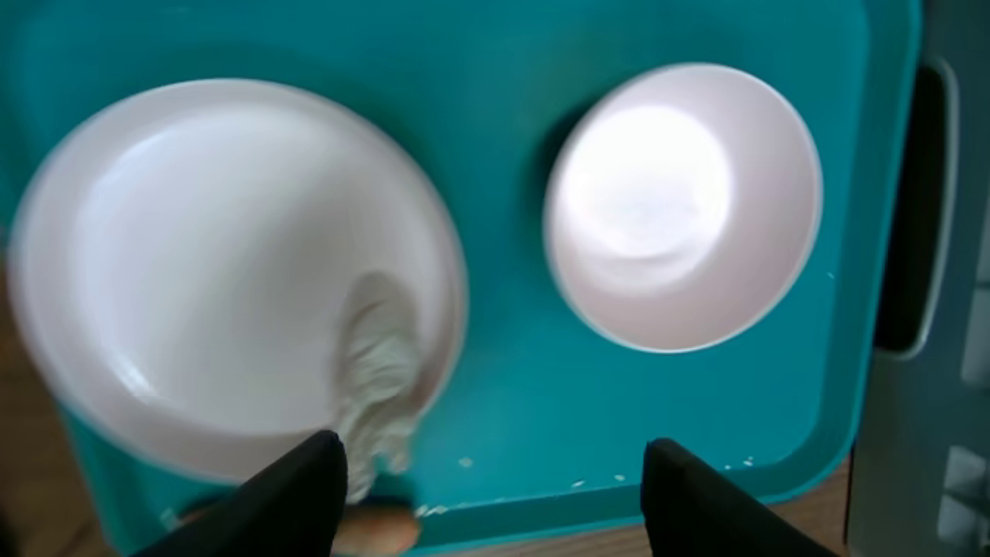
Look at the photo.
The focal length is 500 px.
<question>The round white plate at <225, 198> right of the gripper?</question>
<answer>no</answer>
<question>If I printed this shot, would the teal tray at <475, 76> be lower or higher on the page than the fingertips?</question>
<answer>higher</answer>
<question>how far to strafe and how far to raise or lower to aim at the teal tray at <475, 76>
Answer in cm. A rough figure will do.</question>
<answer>left by 1 cm, up by 5 cm</answer>
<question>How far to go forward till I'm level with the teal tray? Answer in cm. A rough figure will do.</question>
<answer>18 cm</answer>
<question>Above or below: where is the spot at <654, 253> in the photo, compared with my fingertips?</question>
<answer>above</answer>
